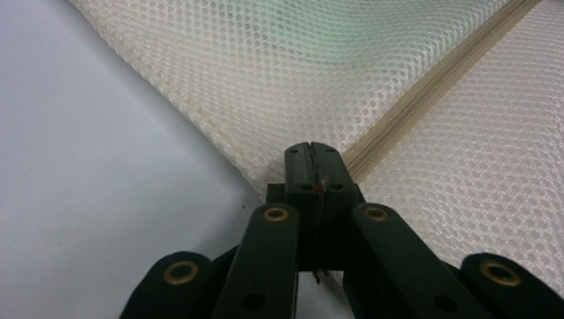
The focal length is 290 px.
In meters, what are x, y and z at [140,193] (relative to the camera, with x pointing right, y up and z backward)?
(-0.053, -0.012, -0.107)

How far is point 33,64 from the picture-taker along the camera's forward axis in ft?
0.421

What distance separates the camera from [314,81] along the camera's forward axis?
14.1cm

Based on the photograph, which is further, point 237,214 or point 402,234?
point 237,214

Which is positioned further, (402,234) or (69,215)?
(69,215)

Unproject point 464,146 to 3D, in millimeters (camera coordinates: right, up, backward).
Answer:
(76, 5, -119)

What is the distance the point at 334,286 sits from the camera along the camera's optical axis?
8.4 cm

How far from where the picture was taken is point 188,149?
118 mm

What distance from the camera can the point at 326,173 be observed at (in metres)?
0.081

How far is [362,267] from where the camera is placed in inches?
2.55

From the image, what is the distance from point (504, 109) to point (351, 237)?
0.122 m

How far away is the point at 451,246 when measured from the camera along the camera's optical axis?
0.096 metres

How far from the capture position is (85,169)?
0.108 metres

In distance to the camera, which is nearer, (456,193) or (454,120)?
(456,193)

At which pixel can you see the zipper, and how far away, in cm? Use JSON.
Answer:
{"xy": [414, 108], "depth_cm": 12.7}

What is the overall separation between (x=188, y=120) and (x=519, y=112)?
15.6 centimetres

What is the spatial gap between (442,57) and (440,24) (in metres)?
0.020

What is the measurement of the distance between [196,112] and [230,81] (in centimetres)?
2.4
